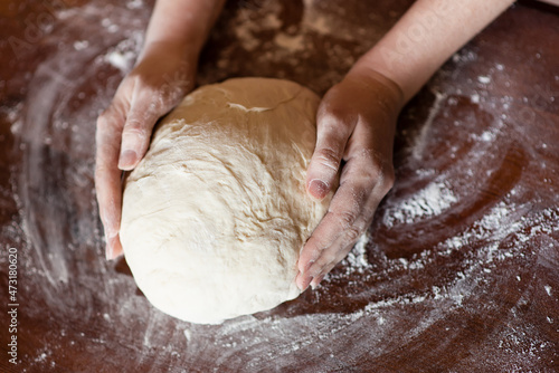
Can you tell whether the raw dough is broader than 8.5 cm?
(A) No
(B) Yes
(B) Yes
